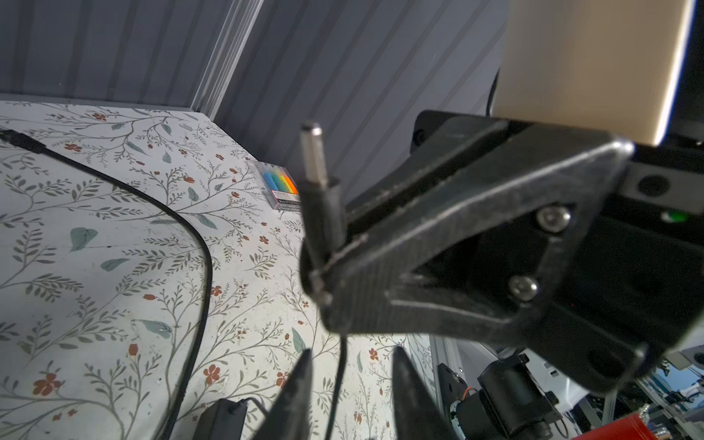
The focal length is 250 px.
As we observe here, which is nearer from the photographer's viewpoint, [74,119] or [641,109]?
[641,109]

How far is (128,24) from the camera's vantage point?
0.391m

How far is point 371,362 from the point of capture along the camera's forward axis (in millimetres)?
379

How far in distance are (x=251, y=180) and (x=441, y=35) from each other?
1.554 feet

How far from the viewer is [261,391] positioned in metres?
0.255

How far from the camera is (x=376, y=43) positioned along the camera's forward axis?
519mm

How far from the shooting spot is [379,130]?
569 mm

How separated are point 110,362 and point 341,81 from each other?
0.560 metres

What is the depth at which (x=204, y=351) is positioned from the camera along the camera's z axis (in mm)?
246

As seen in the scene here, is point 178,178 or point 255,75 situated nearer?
point 178,178

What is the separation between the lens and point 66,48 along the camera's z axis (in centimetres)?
34.8

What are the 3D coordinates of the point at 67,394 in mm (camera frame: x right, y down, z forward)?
(-201, 115, 174)

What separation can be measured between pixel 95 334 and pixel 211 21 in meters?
0.562

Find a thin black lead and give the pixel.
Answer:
[337, 384]

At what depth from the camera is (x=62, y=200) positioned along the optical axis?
10.27 inches

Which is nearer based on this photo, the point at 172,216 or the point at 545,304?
the point at 545,304

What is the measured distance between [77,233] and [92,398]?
0.507 ft

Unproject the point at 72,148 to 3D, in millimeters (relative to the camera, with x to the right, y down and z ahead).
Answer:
(-351, -84, 309)
